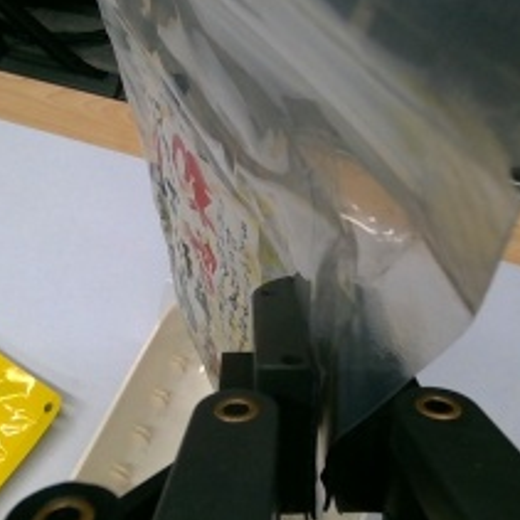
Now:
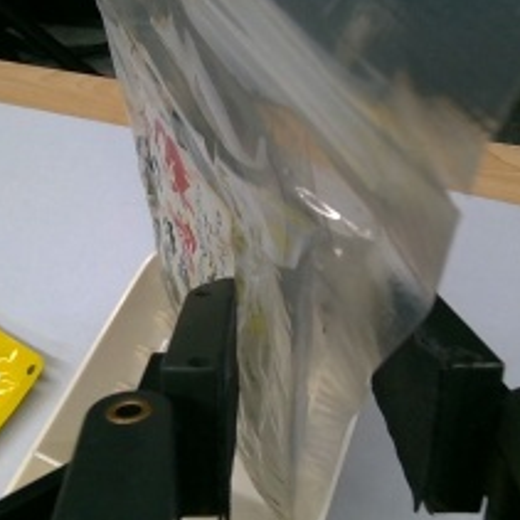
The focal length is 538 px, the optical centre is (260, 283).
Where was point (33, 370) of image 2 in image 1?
[50, 408]
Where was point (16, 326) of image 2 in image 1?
[29, 359]
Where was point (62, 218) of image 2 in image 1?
[74, 249]
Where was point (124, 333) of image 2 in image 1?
[144, 380]
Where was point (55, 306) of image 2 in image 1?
[69, 341]
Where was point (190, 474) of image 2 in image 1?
on the gripper
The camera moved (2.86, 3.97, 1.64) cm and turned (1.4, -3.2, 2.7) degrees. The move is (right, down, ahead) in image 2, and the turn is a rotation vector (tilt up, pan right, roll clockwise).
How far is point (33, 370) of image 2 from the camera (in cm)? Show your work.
Match in image 1: (50, 408)
Lens distortion: small
Without the rotation = (50, 408) rotated by (-1.4, 3.2, -2.7) degrees = (89, 428)
Disparity in y = 428 - 370 = 58 px
Pixels from centre = 428 - 283 = 145 px
Depth = (focal length × move down - pixels from centre × move ahead) / disparity = (538 × 3.97 - 145 × 1.64) / 58 = (2135.86 - 237.8) / 58 = 1898.06 / 58 = 32.7 cm
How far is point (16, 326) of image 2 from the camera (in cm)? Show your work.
Match in image 1: (29, 359)
Lens distortion: small
Without the rotation = (29, 359) rotated by (-1.4, 3.2, -2.7) degrees = (67, 381)
Disparity in y = 381 - 326 = 55 px
Pixels from centre = 381 - 283 = 98 px
Depth = (focal length × move down - pixels from centre × move ahead) / disparity = (538 × 3.97 - 98 × 1.64) / 55 = (2135.86 - 160.72) / 55 = 1975.14 / 55 = 35.9 cm
